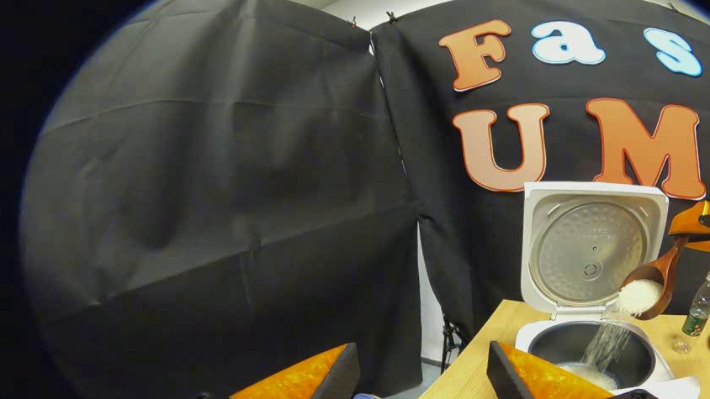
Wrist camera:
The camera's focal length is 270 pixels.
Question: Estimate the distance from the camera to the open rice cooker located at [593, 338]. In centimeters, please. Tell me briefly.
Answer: Looks like 25.5 cm.

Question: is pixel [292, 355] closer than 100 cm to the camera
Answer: yes

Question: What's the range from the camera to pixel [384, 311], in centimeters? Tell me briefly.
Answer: Looks like 92.5 cm.

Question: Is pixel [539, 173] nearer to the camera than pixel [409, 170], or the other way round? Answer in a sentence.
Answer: Pixel [539, 173] is the nearer one.

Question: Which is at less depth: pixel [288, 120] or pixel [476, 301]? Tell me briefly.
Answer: Closer: pixel [288, 120]

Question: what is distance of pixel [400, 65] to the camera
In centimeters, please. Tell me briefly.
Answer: About 106.8 cm.

